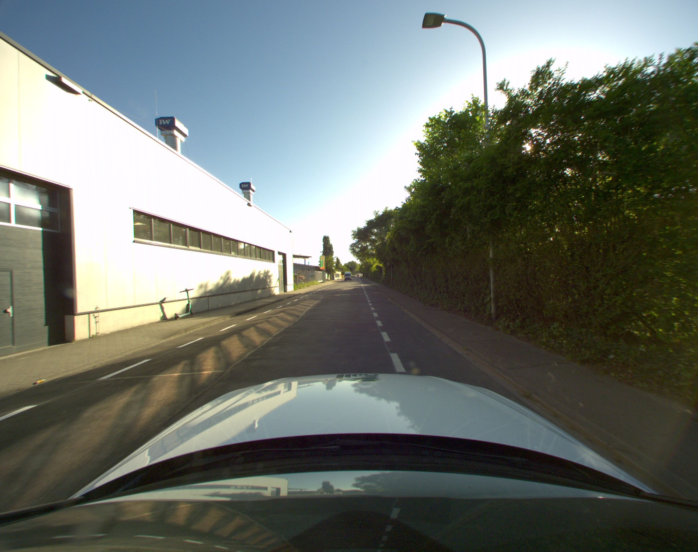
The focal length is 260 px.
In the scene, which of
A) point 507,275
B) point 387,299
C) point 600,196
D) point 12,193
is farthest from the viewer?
point 387,299

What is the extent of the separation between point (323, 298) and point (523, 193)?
1281cm

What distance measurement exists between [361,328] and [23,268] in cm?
858

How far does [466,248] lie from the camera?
879 centimetres

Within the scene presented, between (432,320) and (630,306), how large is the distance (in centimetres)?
477

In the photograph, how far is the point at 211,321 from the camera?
1052cm

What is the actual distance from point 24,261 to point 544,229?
1212 centimetres

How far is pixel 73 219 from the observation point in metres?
7.40

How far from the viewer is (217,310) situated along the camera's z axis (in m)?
13.4

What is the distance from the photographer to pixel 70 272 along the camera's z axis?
737 centimetres

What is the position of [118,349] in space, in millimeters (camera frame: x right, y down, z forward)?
(-6052, 1908, 6718)

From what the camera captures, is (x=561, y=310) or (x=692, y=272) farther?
(x=561, y=310)

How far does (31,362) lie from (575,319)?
435 inches

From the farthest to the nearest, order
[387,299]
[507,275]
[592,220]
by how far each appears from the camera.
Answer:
[387,299] > [507,275] > [592,220]

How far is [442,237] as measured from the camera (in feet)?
30.5

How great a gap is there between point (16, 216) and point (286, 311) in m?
8.40

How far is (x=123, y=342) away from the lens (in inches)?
287

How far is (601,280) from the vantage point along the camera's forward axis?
13.7 ft

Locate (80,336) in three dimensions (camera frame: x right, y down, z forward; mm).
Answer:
(-7815, 1754, 7480)

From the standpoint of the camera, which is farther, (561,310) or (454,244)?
(454,244)

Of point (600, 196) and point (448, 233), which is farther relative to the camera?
point (448, 233)

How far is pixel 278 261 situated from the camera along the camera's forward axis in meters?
26.5

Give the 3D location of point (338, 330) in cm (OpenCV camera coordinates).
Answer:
(-43, 149, 704)
